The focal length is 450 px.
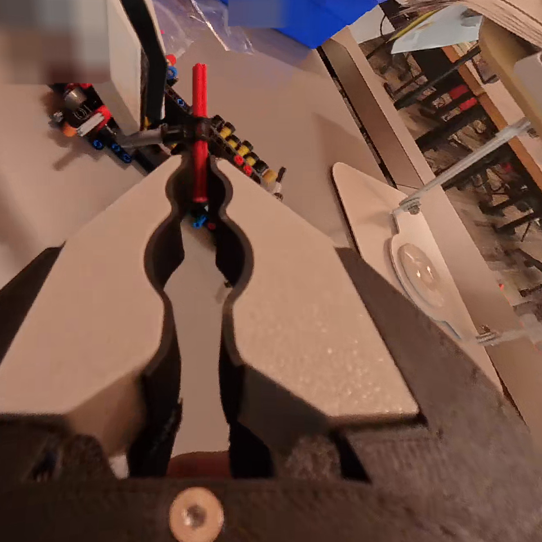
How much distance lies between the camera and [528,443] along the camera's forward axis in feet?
0.233

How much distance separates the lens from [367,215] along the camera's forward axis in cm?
44.2

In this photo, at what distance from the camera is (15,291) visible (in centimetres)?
7.8

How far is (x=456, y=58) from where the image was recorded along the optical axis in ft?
5.411

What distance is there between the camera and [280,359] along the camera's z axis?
0.076 metres

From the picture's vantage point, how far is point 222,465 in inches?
8.40

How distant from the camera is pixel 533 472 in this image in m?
0.068

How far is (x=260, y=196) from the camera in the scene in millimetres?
110
